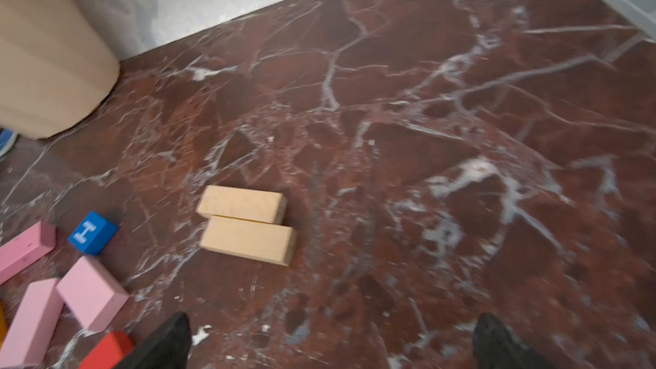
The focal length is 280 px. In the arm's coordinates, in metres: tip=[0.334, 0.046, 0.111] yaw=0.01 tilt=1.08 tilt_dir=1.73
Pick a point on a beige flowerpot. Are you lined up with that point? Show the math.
Beige flowerpot: pixel (27, 68)
Where the gripper would land if it went straight down: (371, 345)
Offset right in the picture ≈ -0.344 m
Offset up in the picture ≈ 0.249 m
Picture right, in the arm's axes = (cos(yaw), sin(yaw)) = (cos(0.01), sin(0.01)) = (1.000, 0.010)
Picture up, in the arm's axes = (-sin(yaw), cos(yaw)) = (-0.010, 1.000)
Move = offset right · picture right + offset up · picture up = -0.344 · (1.000, 0.010) + 0.249 · (-0.010, 1.000) = (-0.346, 0.246) m
Target = tip + move = (0.334, 0.046) + (-0.346, 0.246) = (-0.012, 0.292) m
Length of the move = √((-0.346)² + 0.246²) = 0.425 m
Lined up (within 0.02 m)? 0.425 ≥ 0.02, so no
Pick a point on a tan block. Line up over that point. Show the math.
Tan block: pixel (239, 237)
Where the gripper would land if it went straight down: (371, 345)
Offset right in the picture ≈ -0.096 m
Offset up in the picture ≈ 0.070 m
Picture right, in the arm's axes = (cos(yaw), sin(yaw)) = (cos(0.01), sin(0.01)) = (1.000, 0.010)
Picture up, in the arm's axes = (-sin(yaw), cos(yaw)) = (-0.010, 1.000)
Move = offset right · picture right + offset up · picture up = -0.096 · (1.000, 0.010) + 0.070 · (-0.010, 1.000) = (-0.097, 0.069) m
Target = tip + move = (0.334, 0.046) + (-0.097, 0.069) = (0.237, 0.115) m
Length of the move = √((-0.097)² + 0.069²) = 0.119 m
Lined up to begin with (within 0.02 m)? 0.119 ≥ 0.02, so no
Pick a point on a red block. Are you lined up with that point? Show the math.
Red block: pixel (114, 347)
Where the gripper would land if it went straight down: (371, 345)
Offset right in the picture ≈ -0.184 m
Offset up in the picture ≈ 0.002 m
Picture right, in the arm's axes = (cos(yaw), sin(yaw)) = (cos(0.01), sin(0.01)) = (1.000, 0.010)
Picture up, in the arm's axes = (-sin(yaw), cos(yaw)) = (-0.010, 1.000)
Move = offset right · picture right + offset up · picture up = -0.184 · (1.000, 0.010) + 0.002 · (-0.010, 1.000) = (-0.184, 0.000) m
Target = tip + move = (0.334, 0.046) + (-0.184, 0.000) = (0.150, 0.046) m
Length of the move = √((-0.184)² + 0.000²) = 0.184 m
Lined up (within 0.02 m)? 0.184 ≥ 0.02, so no
